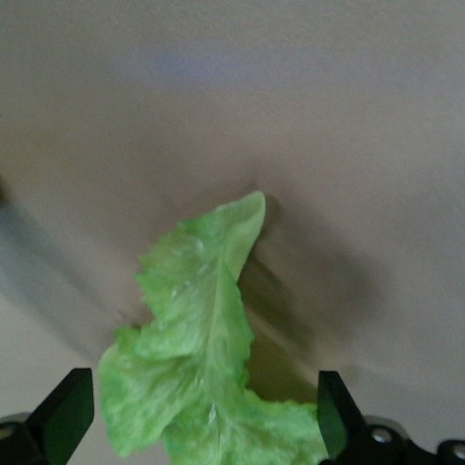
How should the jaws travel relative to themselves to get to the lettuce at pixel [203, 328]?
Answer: 0.1in to the left, 0.9in up, 0.1in back.
